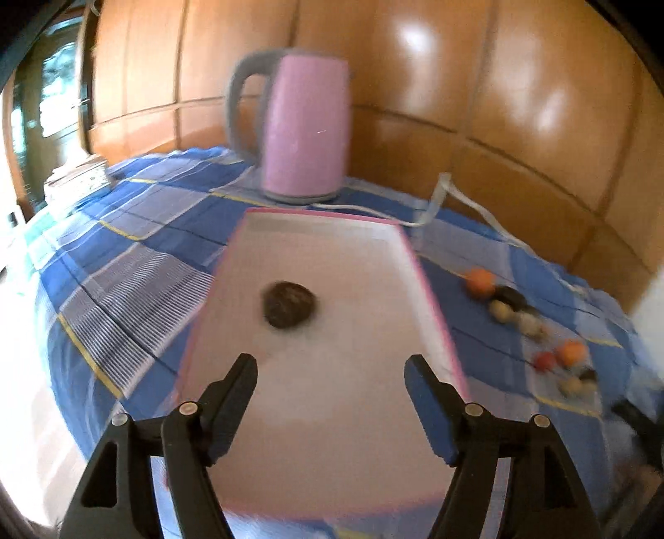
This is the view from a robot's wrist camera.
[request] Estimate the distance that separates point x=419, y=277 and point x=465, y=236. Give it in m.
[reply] 0.230
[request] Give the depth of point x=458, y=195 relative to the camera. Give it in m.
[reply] 0.404
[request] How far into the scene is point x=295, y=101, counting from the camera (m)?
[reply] 0.278
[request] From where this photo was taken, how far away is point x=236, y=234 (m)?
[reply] 0.249
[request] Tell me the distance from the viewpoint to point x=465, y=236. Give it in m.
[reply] 0.398
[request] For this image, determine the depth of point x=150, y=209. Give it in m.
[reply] 0.341
